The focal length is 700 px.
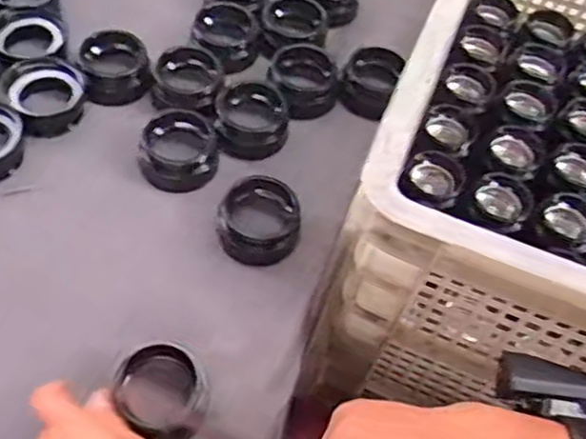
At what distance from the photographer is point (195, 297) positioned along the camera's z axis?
0.549m

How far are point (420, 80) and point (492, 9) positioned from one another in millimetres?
399

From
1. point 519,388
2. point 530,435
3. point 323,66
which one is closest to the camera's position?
point 530,435

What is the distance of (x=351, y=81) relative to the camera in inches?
25.43

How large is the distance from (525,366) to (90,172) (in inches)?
14.76

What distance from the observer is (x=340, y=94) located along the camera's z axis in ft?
2.122

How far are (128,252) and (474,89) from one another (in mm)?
435

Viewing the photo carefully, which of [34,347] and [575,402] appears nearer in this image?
[575,402]

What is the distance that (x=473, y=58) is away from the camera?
0.808 meters

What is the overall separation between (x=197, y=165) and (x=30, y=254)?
0.154 meters

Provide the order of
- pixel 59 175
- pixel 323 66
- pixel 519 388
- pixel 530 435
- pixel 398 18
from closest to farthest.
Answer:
pixel 530 435 < pixel 519 388 < pixel 59 175 < pixel 323 66 < pixel 398 18

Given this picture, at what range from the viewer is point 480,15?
2.788 ft

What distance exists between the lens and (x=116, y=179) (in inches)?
23.38

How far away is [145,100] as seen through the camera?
2.057 feet

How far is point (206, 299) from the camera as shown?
54.7 cm

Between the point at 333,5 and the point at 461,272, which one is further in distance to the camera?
the point at 333,5

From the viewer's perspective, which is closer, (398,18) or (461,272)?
(461,272)

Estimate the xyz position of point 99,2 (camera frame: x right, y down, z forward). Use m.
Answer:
(-0.201, -0.225, 0.718)

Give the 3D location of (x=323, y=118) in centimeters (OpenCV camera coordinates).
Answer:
(2.7, -9.1, 63.3)

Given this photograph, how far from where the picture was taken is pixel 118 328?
52.8 cm

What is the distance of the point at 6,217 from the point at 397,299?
32.1 cm

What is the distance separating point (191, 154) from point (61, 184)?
0.371 feet

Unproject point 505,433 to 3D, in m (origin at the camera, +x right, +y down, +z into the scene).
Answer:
(0.123, 0.124, 0.414)
